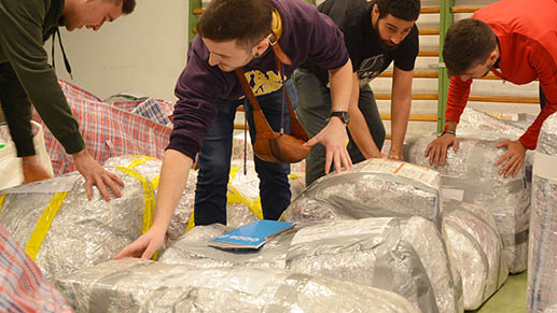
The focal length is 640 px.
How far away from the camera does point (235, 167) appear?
2403 millimetres

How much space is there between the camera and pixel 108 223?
1.58 meters

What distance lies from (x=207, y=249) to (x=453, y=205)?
41.5 inches

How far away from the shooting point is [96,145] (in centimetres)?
259

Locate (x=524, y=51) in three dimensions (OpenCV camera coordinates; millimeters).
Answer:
(823, -353, 2097)

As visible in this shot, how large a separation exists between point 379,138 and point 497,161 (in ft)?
1.59

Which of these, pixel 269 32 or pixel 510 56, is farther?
pixel 510 56

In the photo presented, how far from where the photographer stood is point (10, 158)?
2598 mm

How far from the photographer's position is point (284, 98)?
1.88 m

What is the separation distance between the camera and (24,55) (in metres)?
1.46

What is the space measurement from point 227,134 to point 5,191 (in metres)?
0.60

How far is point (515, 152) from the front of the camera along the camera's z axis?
6.99 ft

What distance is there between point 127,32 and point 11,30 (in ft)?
11.4

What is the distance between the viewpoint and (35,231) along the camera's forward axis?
61.5 inches

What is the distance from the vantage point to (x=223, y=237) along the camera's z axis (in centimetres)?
137

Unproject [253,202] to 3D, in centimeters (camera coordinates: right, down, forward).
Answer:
(-8, 15, 208)

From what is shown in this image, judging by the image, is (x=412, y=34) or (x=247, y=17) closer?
(x=247, y=17)

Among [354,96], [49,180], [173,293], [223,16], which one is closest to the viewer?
[173,293]

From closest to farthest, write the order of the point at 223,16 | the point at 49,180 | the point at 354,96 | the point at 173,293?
the point at 173,293, the point at 223,16, the point at 49,180, the point at 354,96

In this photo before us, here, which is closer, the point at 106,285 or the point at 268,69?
the point at 106,285

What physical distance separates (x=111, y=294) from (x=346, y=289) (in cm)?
39

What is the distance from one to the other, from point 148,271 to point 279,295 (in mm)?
281

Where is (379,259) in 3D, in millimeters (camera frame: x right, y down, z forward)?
(189, 192, 1191)
